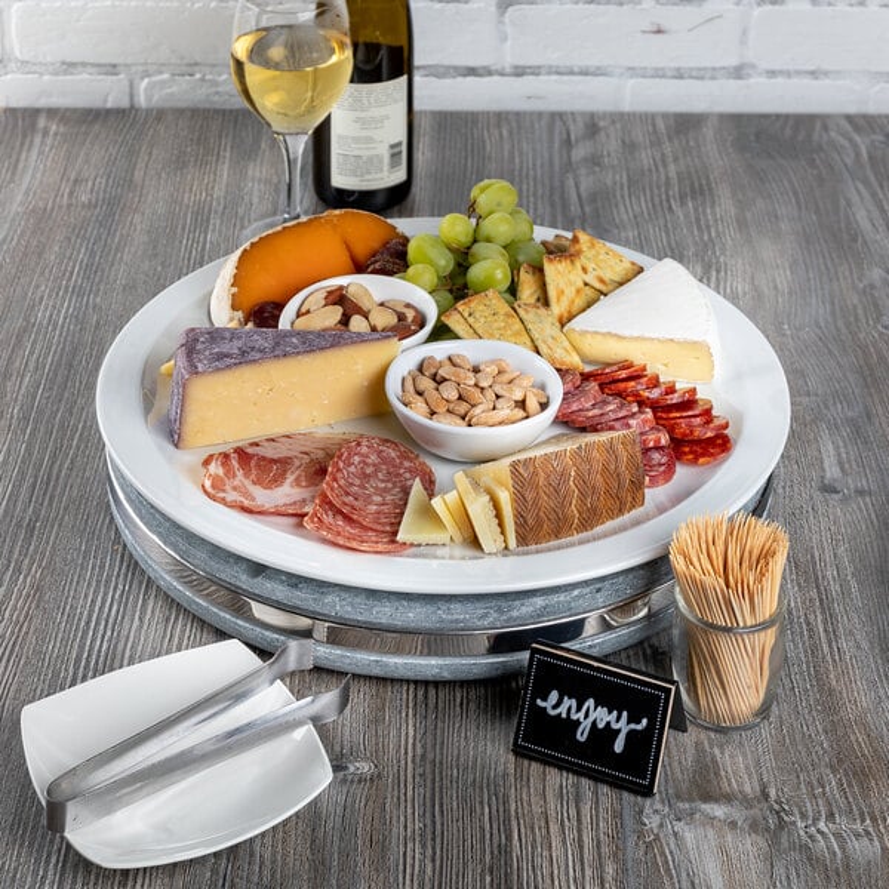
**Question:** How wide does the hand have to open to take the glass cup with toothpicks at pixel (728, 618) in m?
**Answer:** around 0.053m

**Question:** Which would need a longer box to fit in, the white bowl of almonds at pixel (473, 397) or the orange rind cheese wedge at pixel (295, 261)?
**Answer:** the orange rind cheese wedge

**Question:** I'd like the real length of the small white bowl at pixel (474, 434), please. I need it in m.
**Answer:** around 0.095m

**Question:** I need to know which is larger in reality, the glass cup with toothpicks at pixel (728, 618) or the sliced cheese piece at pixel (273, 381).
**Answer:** the sliced cheese piece

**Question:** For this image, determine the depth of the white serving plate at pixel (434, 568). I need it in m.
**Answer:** around 1.004m

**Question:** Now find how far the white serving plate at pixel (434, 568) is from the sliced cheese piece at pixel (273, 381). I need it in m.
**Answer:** around 0.174m

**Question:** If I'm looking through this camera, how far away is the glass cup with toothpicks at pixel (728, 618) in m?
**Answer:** around 0.945m

